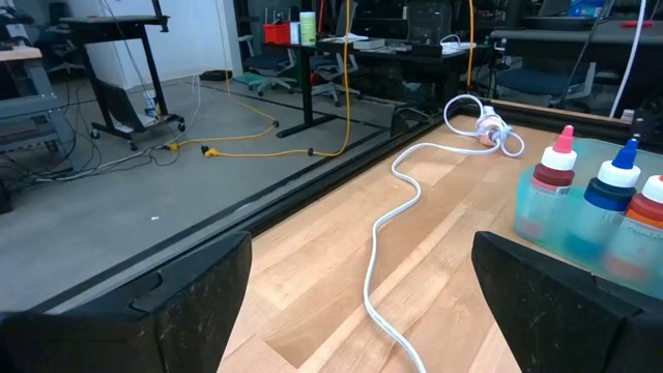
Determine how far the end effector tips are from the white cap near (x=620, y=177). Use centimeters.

About 30.3 centimeters straight-line.

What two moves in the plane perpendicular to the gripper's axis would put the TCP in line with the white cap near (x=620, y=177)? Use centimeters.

It's 24.0 centimeters to the right and 3.3 centimeters down in the gripper's frame.

